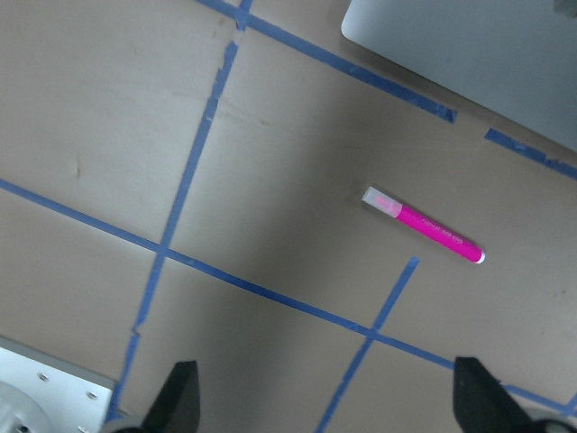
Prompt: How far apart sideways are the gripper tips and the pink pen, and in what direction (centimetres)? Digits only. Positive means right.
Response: +8.6

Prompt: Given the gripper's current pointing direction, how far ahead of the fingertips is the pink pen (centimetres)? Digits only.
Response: 24.7

